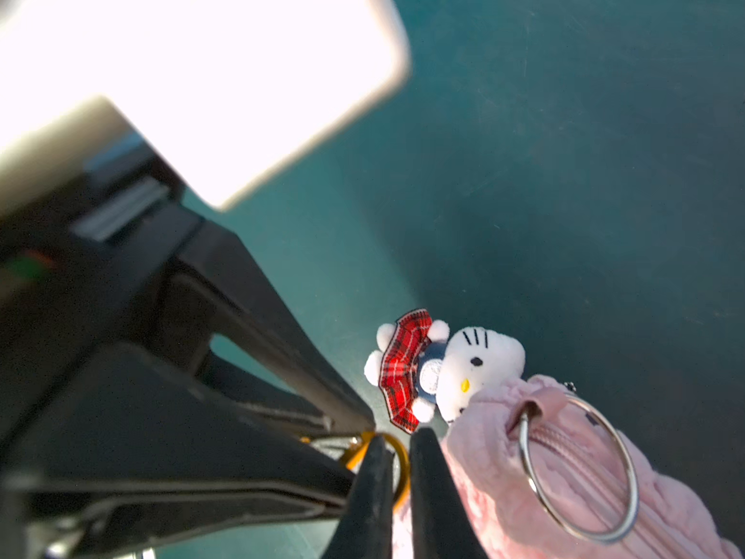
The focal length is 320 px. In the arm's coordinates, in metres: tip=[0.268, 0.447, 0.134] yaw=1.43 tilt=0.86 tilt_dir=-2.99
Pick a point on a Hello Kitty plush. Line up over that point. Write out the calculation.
Hello Kitty plush: at (426, 369)
Where the gripper would land: (406, 462)
Offset right in the picture ≈ -0.010 m, after correcting for the viewing angle (in raw pixels, the point is right of the landing spot)
Offset up in the picture ≈ 0.032 m
Picture right, in the arm's axes = (cos(yaw), sin(yaw)) = (cos(1.43), sin(1.43)) = (0.140, 0.990)
Picture up, in the arm's axes = (-sin(yaw), cos(yaw)) = (-0.990, 0.140)
Move = offset right × picture right + offset up × picture up = -0.010 × (0.140, 0.990) + 0.032 × (-0.990, 0.140) = (-0.033, -0.005) m
Goal = tip + move = (0.268, 0.447) + (-0.033, -0.005) = (0.235, 0.442) m
Length of the move = √((-0.033)² + (-0.005)²) = 0.033 m
Lined up to begin with (within 0.02 m)? 0.033 ≥ 0.02, so no
